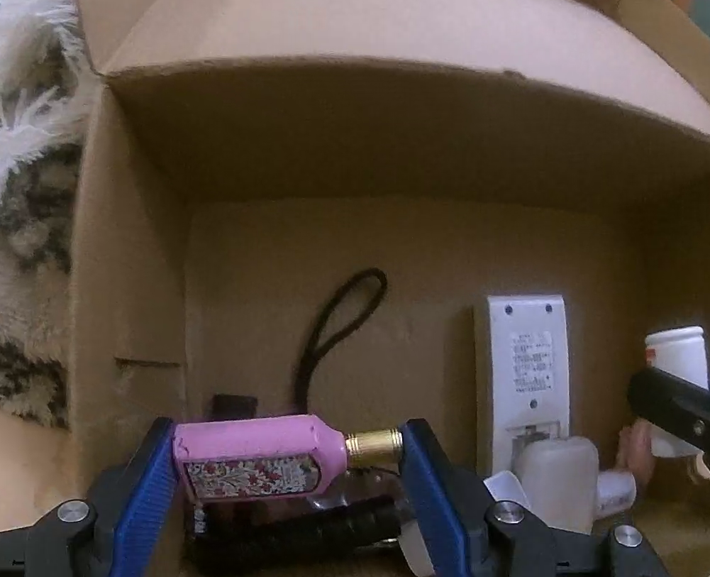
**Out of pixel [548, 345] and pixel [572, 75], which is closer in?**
pixel [572, 75]

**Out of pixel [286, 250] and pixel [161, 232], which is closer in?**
pixel [161, 232]

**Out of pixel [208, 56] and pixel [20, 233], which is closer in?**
pixel [208, 56]

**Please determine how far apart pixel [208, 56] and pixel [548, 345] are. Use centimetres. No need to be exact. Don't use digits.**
eighteen centimetres

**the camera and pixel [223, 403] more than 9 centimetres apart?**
yep

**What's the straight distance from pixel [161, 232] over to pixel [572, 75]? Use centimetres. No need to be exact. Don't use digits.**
sixteen centimetres

